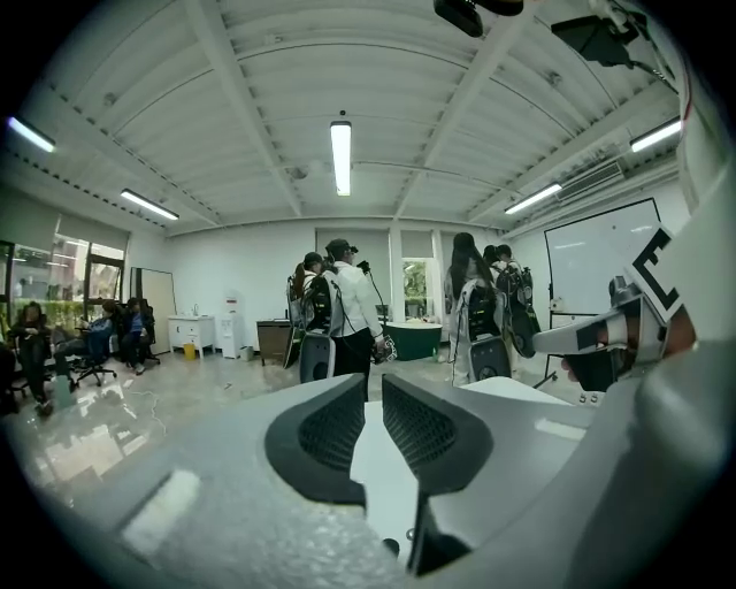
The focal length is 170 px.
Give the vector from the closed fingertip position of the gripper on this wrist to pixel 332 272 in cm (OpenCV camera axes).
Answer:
(-27.2, -18.6, 104.7)

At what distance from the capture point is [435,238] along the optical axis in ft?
11.95

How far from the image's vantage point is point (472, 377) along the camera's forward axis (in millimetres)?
1054

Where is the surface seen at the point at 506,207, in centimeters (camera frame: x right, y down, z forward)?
(273.3, -171.1, 282.0)

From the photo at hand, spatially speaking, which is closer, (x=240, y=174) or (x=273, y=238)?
(x=240, y=174)

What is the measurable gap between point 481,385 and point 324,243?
337.6cm

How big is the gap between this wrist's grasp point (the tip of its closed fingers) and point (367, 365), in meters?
1.18

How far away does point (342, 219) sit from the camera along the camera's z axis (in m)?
3.36

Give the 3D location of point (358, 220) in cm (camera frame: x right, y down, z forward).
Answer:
(-28.1, -146.3, 340.8)

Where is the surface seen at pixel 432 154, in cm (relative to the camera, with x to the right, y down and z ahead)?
(71.9, -161.9, 168.3)

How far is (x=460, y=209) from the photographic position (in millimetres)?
3333

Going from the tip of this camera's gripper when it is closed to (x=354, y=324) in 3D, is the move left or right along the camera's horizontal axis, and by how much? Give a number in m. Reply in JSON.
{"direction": "left", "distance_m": 0.122}

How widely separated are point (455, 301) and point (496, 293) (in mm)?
303

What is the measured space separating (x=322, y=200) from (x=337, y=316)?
8.733 ft

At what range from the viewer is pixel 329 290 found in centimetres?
107.8

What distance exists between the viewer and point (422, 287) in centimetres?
385.2

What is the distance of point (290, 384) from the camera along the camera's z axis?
6.289 ft

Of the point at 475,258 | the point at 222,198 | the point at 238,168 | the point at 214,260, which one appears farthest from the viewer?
the point at 214,260

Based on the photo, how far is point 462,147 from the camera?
1646mm

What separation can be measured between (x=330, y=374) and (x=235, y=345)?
279.3 centimetres

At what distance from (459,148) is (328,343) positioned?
2.58 metres

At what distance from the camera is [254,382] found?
6.104 ft

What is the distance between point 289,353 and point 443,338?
294.7cm

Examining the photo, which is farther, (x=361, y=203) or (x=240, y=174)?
(x=361, y=203)

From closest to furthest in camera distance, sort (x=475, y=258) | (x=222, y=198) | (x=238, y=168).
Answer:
(x=475, y=258) → (x=238, y=168) → (x=222, y=198)

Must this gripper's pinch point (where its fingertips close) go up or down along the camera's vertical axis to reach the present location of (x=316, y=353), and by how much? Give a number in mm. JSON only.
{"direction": "down", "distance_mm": 369}

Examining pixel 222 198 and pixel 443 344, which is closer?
pixel 222 198
